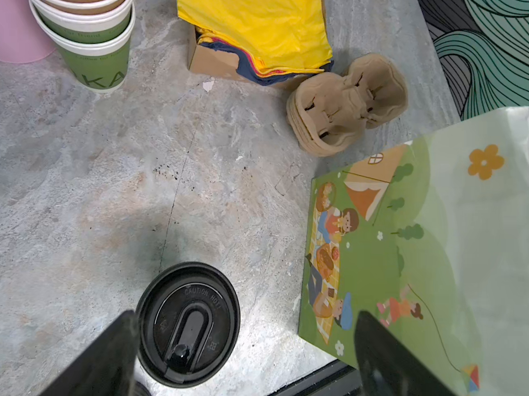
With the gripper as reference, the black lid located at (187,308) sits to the left.
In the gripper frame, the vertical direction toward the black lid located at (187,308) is down.
